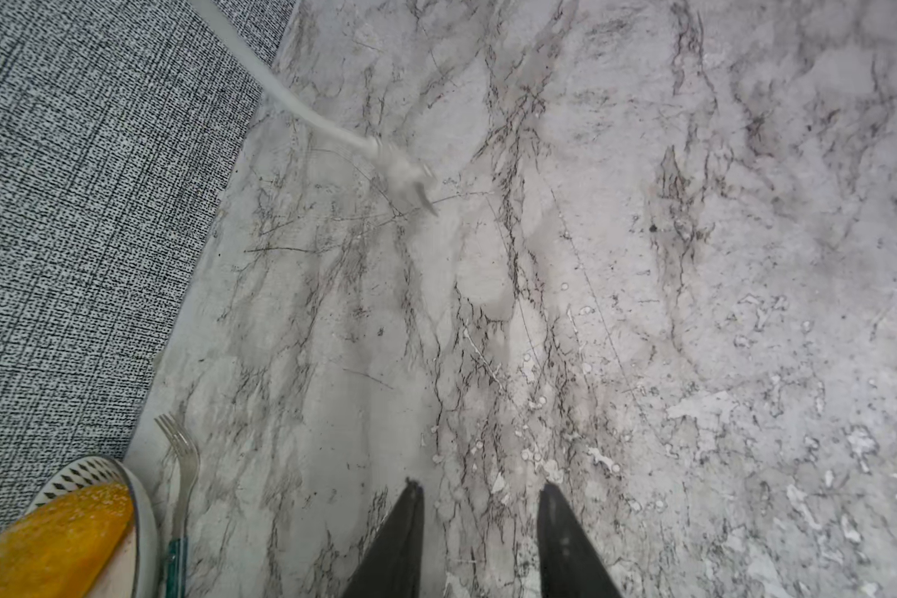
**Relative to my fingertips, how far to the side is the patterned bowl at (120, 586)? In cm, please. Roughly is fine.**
31 to the left

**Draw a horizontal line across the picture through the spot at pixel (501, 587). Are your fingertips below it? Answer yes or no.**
No

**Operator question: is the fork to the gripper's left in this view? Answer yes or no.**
Yes

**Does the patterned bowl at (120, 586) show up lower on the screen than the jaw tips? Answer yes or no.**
Yes

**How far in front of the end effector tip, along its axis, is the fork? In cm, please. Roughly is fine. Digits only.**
20

